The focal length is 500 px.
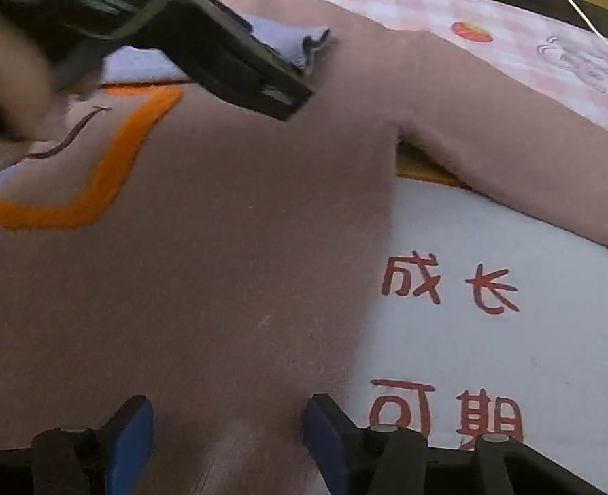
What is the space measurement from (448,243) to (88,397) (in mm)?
164

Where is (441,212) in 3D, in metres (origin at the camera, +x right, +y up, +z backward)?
(0.066, 0.017, -0.238)

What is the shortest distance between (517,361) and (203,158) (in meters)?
0.167

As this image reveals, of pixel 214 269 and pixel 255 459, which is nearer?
pixel 255 459

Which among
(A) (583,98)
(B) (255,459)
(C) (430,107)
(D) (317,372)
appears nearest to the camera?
(B) (255,459)

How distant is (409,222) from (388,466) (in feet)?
0.531

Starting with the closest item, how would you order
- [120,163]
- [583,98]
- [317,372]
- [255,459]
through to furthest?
[255,459]
[317,372]
[120,163]
[583,98]

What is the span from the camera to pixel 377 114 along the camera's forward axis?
0.271 metres

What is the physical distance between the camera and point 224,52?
0.154 metres

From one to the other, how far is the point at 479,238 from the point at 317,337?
0.098 metres

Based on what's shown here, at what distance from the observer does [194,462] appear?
147mm

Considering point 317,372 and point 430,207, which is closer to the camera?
point 317,372

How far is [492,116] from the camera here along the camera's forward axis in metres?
0.294

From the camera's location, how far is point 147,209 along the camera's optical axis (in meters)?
0.215

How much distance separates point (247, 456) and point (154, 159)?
14.9cm

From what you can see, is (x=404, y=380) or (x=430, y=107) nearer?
(x=404, y=380)

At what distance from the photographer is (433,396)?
0.577ft

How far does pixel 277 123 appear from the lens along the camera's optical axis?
25.7cm

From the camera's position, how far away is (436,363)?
18.5 centimetres

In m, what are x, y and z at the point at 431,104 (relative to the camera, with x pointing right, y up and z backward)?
(0.077, 0.085, -0.288)

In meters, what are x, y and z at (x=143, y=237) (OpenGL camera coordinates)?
(-0.067, 0.005, -0.205)

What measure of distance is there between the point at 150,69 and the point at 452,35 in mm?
243

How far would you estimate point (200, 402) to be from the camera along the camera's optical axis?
0.161 meters
